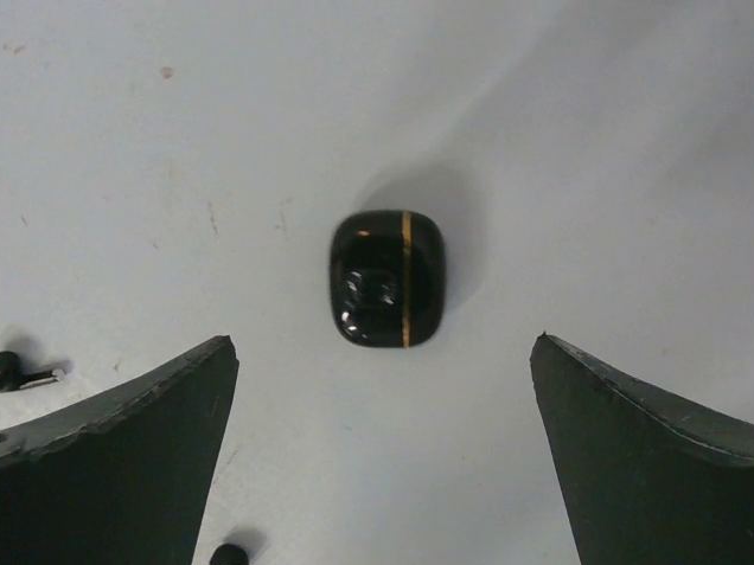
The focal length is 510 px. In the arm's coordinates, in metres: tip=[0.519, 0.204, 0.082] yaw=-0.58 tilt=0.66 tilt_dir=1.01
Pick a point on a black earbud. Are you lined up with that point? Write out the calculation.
Black earbud: pixel (1, 379)
Where the gripper would land, going straight down: (385, 308)
Gap right in the picture: about -0.166 m
Gap up in the picture: about -0.037 m
Picture right, in the arm's axes = (cos(yaw), sin(yaw)) = (cos(-0.58), sin(-0.58)) = (0.836, -0.548)
Picture up, in the arm's axes = (-sin(yaw), cos(yaw)) = (0.548, 0.836)
Move = gap right * picture right + gap up * picture up = -0.166 * (0.836, -0.548) + (-0.037) * (0.548, 0.836) = (-0.159, 0.060) m
Goal = tip + move = (0.519, 0.204) + (-0.159, 0.060) = (0.360, 0.264) m
Distance to move = sqrt((-0.159)^2 + 0.060^2) = 0.170 m
Lined up (within 0.02 m)? 0.170 >= 0.02, so no
